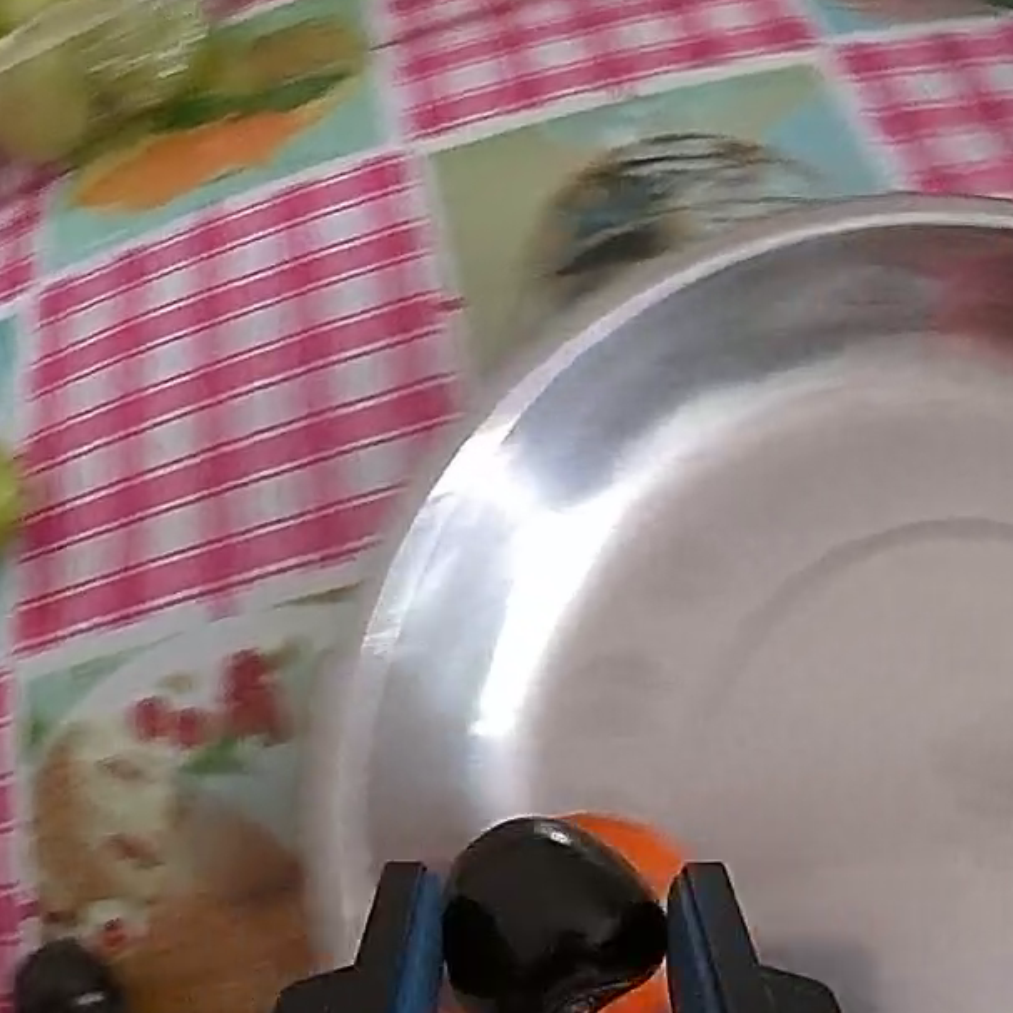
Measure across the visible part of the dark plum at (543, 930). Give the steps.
True size ≈ 2.6 cm
Edges: (475, 840), (601, 1007)
Size in the image = sqrt((601 - 475)^2 + (1007 - 840)^2) = 209 px
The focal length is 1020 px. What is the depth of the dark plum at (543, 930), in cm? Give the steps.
Depth = focal length * true size / size in the image = 1020 * 2.6 / 209 = 12.7 cm
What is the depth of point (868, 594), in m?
0.20
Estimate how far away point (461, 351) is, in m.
0.24
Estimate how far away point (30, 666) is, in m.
0.23
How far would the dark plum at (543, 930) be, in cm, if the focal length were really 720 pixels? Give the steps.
Depth = focal length * true size / size in the image = 720 * 2.6 / 209 = 9.0 cm
